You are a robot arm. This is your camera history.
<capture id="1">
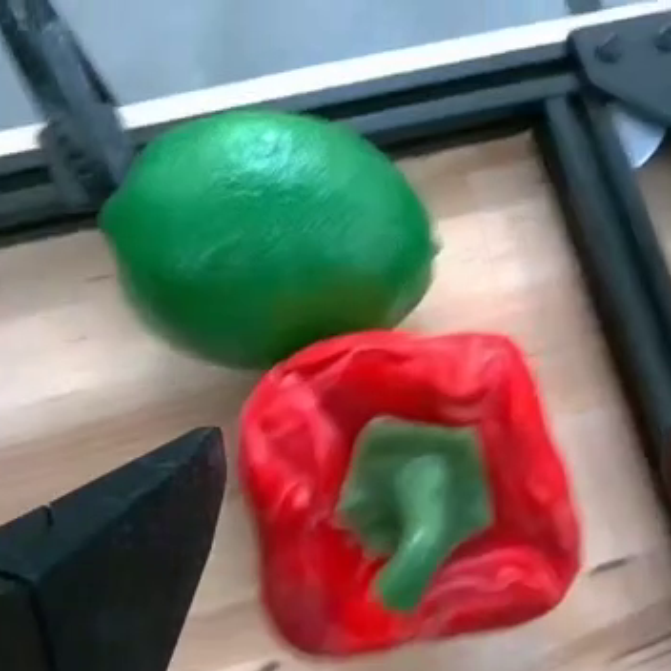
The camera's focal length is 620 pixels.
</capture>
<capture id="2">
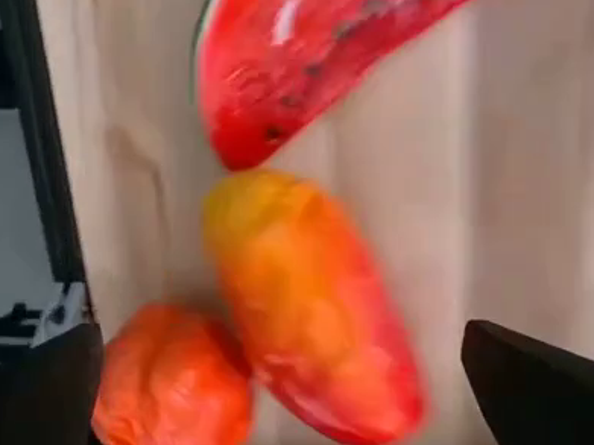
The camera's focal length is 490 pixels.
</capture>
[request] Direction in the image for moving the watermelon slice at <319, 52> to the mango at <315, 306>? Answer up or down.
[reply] down
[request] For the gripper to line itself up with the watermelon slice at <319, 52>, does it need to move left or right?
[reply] right
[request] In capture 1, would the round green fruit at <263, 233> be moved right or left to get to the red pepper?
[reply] right
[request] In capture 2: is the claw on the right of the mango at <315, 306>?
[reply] no
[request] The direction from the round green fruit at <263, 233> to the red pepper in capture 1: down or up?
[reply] down
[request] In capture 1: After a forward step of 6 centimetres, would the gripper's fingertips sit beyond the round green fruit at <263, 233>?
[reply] yes
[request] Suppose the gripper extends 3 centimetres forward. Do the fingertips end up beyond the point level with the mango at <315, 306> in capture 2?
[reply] no
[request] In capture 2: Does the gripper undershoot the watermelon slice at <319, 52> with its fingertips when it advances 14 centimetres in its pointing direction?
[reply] no
